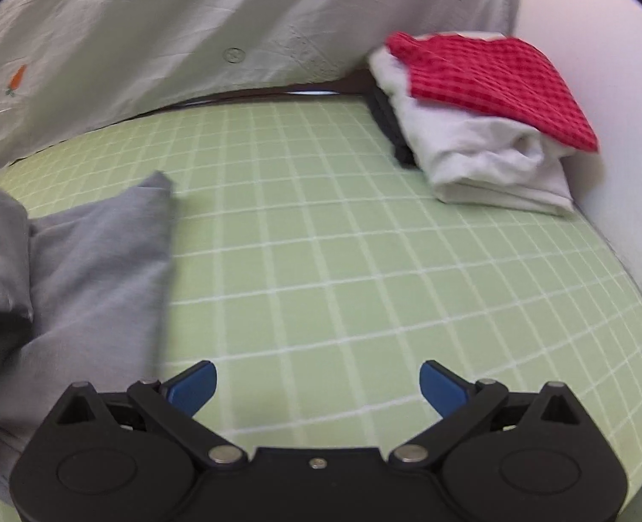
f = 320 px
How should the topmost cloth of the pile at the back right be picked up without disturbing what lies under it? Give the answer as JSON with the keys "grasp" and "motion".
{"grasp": "pinch only the top layer at a free edge", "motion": "lift slowly straight up before moving sideways"}
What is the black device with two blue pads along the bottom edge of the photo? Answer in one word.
Gripper
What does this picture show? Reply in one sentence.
A black gripper with blue pads faces a green surface with a white grid pattern, with grey fabric on the left and a pile of red, white and black cloth at the back right.
Quick one: the white garment near (484, 160) nearer the lens than the spot near (165, 45)? (yes/no)
yes
Compute the depth difference, the point at (319, 93) minus the grey garment near (89, 270). Report lengths in m. Leave out the unit.
0.324
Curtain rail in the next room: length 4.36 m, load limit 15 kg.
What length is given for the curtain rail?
4.36 m
